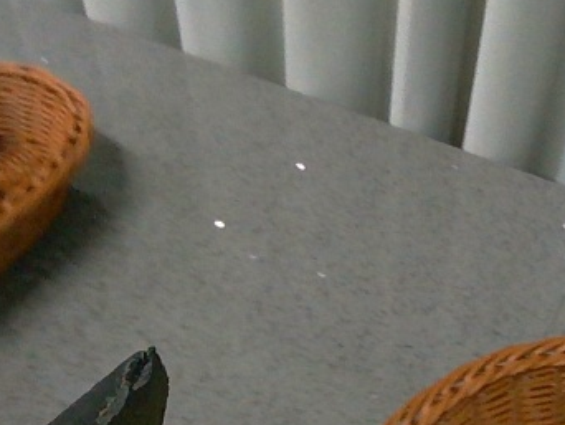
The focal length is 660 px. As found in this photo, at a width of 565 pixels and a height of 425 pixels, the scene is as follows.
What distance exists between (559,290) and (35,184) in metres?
0.356

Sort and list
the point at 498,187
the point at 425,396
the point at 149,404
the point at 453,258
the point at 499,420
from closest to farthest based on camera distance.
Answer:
the point at 149,404 < the point at 425,396 < the point at 499,420 < the point at 453,258 < the point at 498,187

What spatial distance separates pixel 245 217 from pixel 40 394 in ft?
0.622

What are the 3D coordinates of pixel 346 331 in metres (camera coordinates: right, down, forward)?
(0.041, 0.076, 0.419)

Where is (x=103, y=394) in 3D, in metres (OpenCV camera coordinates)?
(-0.023, 0.024, 0.089)

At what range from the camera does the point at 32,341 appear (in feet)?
1.407

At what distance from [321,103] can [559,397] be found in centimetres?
38.9

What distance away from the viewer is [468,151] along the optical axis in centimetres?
58.0

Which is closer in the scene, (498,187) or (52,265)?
(52,265)

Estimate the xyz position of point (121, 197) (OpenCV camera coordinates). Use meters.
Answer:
(-0.126, -0.012, 0.539)

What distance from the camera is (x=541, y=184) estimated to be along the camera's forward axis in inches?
20.87

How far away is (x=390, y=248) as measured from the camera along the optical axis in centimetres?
48.0

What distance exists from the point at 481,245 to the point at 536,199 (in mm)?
80

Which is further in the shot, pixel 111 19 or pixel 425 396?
pixel 111 19

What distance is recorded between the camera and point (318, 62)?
630mm

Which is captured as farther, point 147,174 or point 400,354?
point 147,174

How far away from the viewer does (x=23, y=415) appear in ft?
1.268

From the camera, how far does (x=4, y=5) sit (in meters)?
0.836

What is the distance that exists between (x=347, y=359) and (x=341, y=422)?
0.147ft

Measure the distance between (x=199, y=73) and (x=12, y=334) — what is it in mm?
352

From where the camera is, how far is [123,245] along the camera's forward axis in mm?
494

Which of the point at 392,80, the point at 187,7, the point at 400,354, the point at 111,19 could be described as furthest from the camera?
the point at 111,19

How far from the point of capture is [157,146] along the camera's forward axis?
0.594 m
